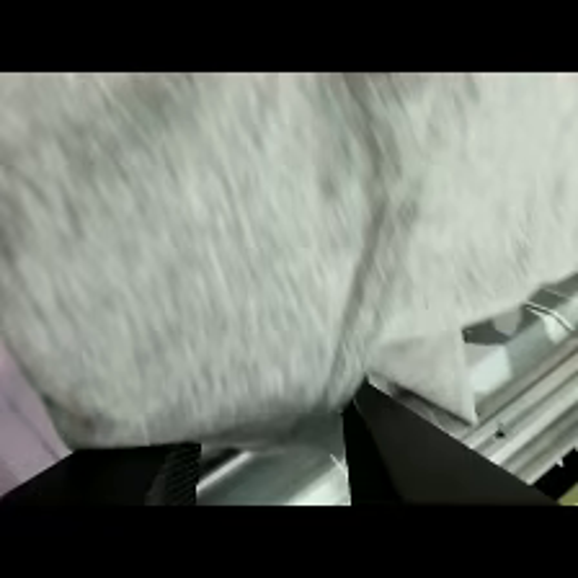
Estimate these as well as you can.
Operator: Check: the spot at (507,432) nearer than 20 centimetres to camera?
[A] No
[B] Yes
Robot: [A] No
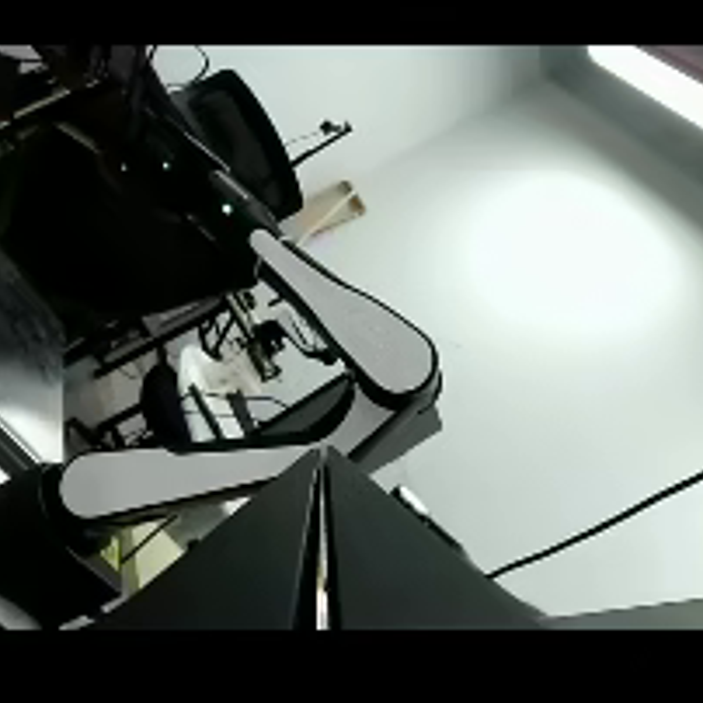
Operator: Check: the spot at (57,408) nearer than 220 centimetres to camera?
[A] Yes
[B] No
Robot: [A] Yes
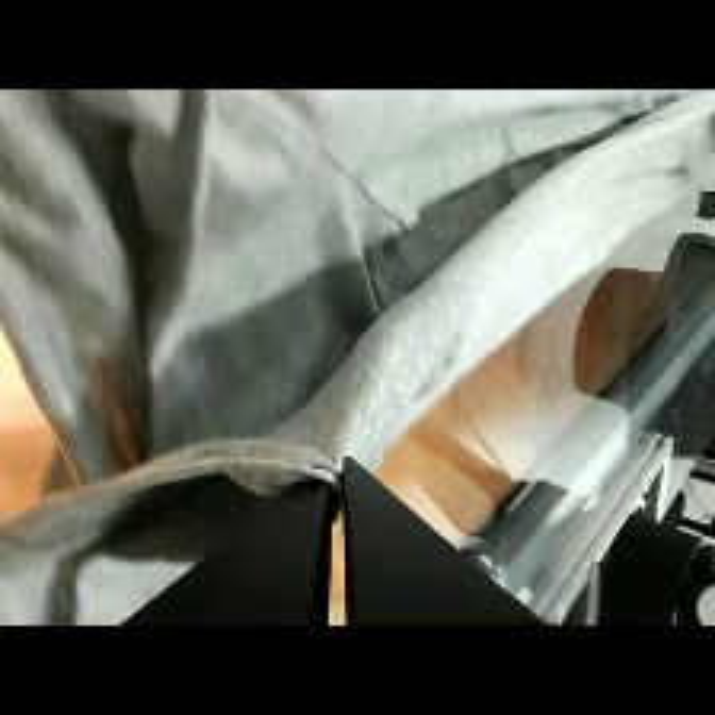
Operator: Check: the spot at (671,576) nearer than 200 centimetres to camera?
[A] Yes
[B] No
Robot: [A] Yes
